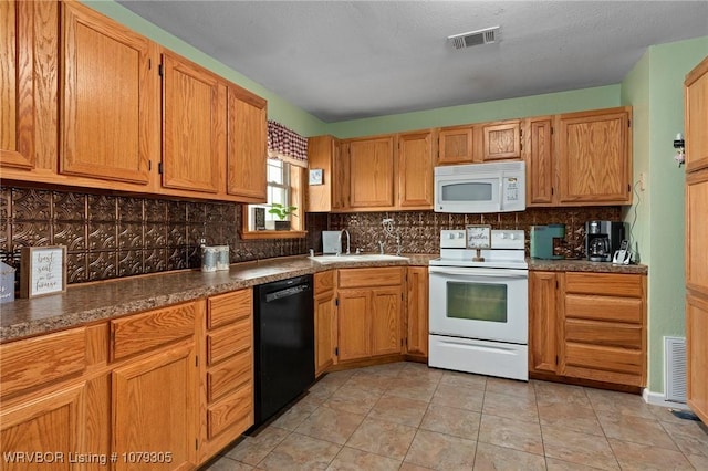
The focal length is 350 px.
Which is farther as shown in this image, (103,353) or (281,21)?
(281,21)

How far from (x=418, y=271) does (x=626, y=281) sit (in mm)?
1496

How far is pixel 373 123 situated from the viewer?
4031mm

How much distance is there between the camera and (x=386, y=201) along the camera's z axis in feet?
11.8

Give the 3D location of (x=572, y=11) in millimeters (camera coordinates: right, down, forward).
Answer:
(1270, -1302, 2059)

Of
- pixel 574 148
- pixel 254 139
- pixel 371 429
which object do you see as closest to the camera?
pixel 371 429

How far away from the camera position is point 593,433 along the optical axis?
6.64ft

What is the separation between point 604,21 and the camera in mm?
2162

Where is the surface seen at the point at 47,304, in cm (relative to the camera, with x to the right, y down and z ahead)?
(-116, 26, 133)

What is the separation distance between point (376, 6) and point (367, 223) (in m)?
2.33

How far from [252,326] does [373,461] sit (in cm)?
95

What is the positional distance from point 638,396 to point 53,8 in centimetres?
395

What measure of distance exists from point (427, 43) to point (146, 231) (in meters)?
2.16

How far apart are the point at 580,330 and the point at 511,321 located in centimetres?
47

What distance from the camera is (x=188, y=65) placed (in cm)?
199

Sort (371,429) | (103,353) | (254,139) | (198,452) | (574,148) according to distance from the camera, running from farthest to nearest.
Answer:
(574,148), (254,139), (371,429), (198,452), (103,353)

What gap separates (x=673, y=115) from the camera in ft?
7.88

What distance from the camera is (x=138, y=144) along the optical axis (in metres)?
1.73

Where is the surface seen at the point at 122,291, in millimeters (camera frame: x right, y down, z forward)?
(-1053, 254, 1608)

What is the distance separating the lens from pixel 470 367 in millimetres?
2881

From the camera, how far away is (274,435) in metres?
2.03

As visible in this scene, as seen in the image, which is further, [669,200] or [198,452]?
[669,200]

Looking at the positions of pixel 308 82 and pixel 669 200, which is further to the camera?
pixel 308 82
